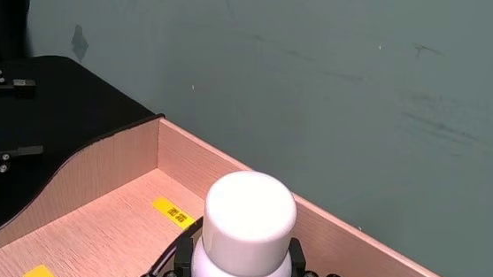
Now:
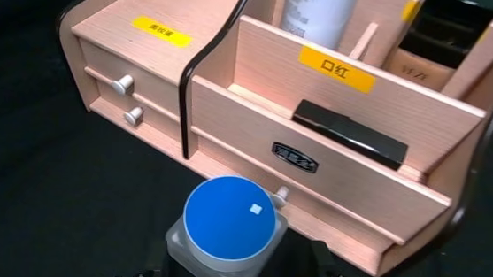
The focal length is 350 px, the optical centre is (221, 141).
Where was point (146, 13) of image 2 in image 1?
[49, 260]
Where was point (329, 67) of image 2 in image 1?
out of view
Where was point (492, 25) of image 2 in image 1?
out of view
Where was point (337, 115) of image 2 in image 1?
out of view
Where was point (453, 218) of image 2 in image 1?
out of view
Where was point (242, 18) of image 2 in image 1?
out of view
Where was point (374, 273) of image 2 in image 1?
out of view
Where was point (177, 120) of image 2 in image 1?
out of view
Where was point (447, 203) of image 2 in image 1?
out of view
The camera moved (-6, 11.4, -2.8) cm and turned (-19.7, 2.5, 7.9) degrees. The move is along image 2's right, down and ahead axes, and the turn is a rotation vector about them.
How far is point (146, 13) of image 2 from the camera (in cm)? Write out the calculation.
Same point in image 1: (49, 260)
Lens distortion: small
Corrected for the turn = (49, 260) rotated by (19.7, -2.5, -7.9) degrees = (51, 159)
Shift in y = 159 - 13 = 146 px
Pixels from centre = 159 - 141 = 18 px
Depth = (focal length · move down - pixels from centre · move ahead) / shift = (350 · 11.4 - 18 · (-2.8)) / 146 = (3990 - (-50.4)) / 146 = 4040.4 / 146 = 27.7 cm
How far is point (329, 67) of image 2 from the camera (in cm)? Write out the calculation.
Same point in image 1: out of view, so can't triangulate
Depth by eye ≈ 22.3 cm
